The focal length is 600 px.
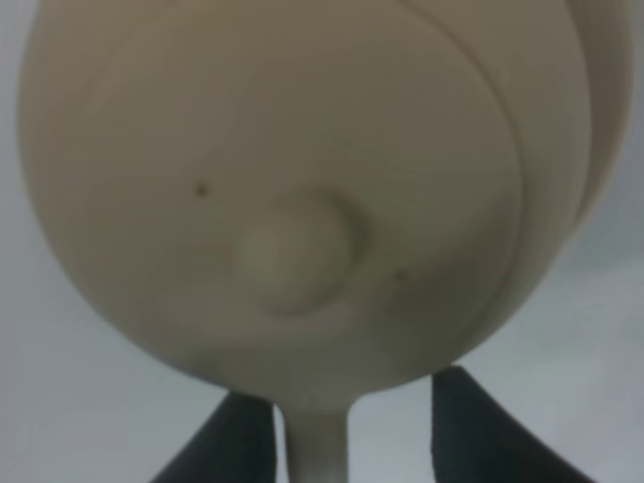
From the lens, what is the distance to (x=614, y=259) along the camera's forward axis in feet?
0.476

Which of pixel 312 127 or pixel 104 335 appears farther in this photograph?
pixel 104 335

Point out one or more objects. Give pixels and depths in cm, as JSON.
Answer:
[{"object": "loop handle", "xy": [317, 443], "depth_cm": 10.5}]

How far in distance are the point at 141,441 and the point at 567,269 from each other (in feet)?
0.422

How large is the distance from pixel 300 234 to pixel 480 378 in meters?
0.096

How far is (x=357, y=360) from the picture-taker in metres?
0.096

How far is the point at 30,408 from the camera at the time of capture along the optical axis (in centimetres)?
18.0

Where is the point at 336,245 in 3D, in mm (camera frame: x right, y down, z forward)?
(2, 0, 88)

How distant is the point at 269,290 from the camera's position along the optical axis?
0.294 ft

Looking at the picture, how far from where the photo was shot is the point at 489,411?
3.80 inches

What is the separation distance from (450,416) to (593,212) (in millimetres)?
67

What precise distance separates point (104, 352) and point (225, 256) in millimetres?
97

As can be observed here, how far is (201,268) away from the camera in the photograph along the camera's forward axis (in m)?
0.090

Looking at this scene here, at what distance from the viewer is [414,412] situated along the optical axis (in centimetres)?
16.8

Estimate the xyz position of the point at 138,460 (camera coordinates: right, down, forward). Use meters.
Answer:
(-0.055, 0.065, 0.185)

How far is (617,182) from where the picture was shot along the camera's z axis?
13.8cm

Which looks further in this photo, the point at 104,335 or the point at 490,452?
the point at 104,335
